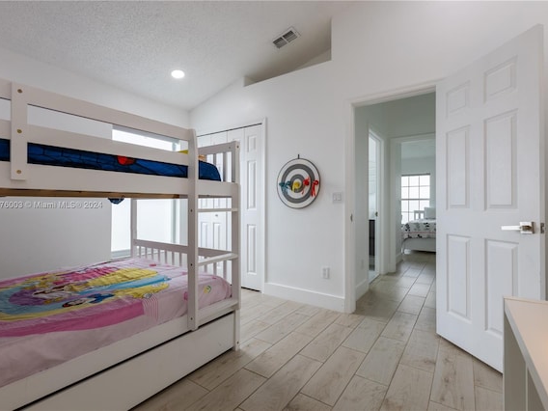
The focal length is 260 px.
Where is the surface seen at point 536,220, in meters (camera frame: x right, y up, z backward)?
(1.45, -0.08, -1.33)

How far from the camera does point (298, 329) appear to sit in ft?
7.10

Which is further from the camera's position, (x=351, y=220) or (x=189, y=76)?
(x=189, y=76)

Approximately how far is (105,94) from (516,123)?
3.90 m

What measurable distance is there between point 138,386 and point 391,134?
4069 mm

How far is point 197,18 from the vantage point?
8.02 ft

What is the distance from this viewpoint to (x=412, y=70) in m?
2.13

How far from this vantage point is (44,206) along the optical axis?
2.69 m

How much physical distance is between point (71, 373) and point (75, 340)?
0.14 m

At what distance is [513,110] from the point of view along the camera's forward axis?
4.79 feet

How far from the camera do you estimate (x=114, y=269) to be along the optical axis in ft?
6.75

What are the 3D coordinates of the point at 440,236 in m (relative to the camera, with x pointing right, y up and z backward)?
(1.32, -0.25, -1.96)

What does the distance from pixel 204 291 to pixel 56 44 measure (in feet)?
8.94

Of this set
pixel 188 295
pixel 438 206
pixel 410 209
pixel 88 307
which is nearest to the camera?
pixel 88 307

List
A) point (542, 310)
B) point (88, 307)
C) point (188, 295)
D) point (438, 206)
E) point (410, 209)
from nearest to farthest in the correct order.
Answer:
point (542, 310) < point (88, 307) < point (188, 295) < point (438, 206) < point (410, 209)

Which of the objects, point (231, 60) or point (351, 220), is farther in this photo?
point (231, 60)

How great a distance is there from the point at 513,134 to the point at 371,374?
1684 mm

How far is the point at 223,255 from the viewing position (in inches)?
76.6

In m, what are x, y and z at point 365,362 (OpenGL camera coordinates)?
(0.61, -1.04, -1.67)

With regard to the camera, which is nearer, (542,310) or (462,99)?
(542,310)

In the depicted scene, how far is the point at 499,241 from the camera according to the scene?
5.02 ft

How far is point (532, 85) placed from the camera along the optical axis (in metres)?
1.37

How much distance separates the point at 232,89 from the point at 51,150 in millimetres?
2756
